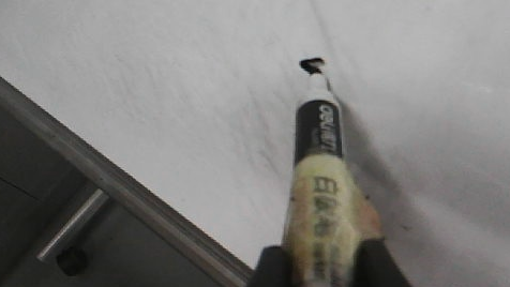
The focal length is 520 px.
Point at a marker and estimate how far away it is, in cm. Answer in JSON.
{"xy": [331, 215], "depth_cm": 12.0}
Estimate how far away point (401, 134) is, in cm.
17.1
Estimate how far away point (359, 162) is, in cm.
18.5
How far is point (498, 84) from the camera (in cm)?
14.7
